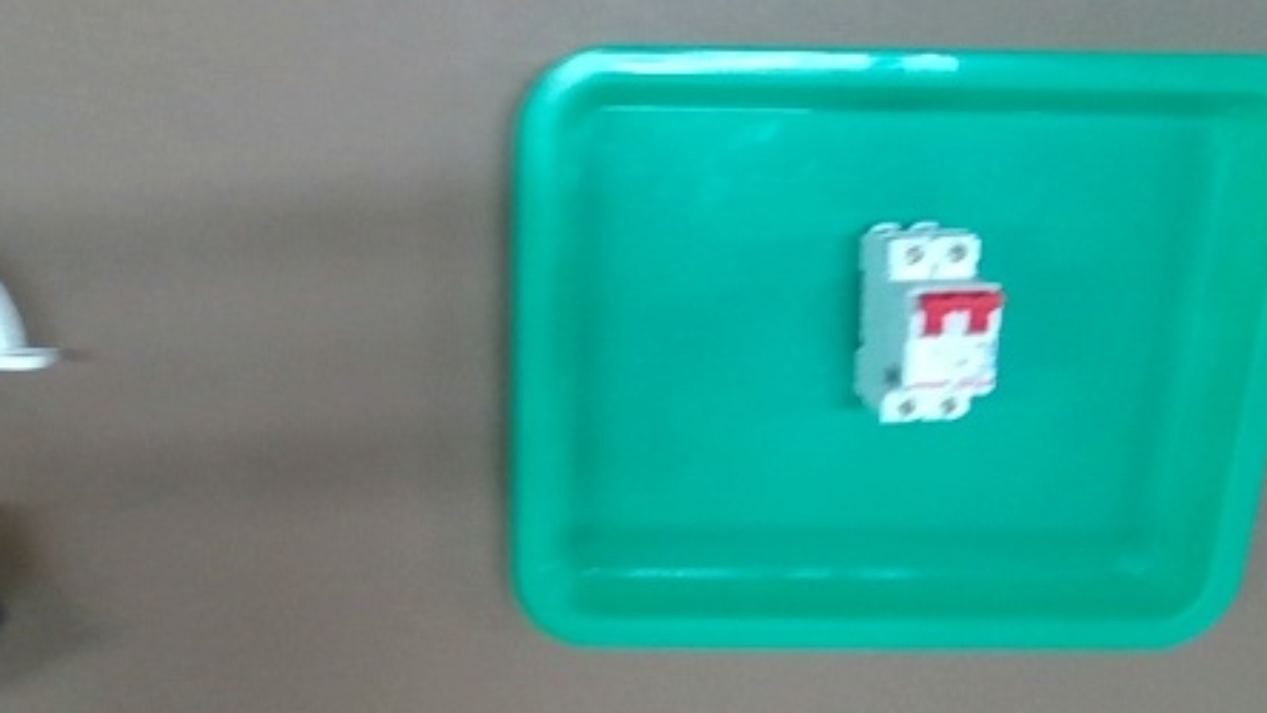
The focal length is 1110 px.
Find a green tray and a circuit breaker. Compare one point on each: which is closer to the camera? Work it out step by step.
Green tray: at (597, 440), depth ≈ 51.2 cm
Circuit breaker: at (931, 323), depth ≈ 42.5 cm
Compare the depths: 42.5 < 51.2
Answer: circuit breaker
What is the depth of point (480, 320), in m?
0.50
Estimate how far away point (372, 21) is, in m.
0.46
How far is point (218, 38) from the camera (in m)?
0.46
